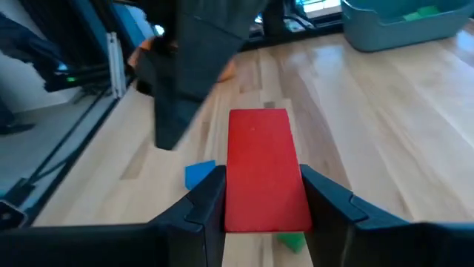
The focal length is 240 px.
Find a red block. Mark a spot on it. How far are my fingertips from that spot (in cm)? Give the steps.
Where the fingertips would meet: pixel (265, 175), depth ≈ 10.9 cm
Red block: pixel (267, 208), depth ≈ 8.6 cm
Forward = object depth - fingertip depth = 8.6 - 10.9 = -2.3 cm
Right of the fingertips ≈ -0.1 cm
Down from the fingertips ≈ 0.8 cm
Straight-line distance = √(forward² + right² + down²) = √((-2.3)² + (-0.1)² + 0.8²) = 2.4 cm
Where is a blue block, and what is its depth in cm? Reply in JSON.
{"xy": [196, 171], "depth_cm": 29.0}
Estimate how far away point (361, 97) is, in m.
0.357
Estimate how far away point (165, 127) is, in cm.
13.7
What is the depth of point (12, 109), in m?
2.685
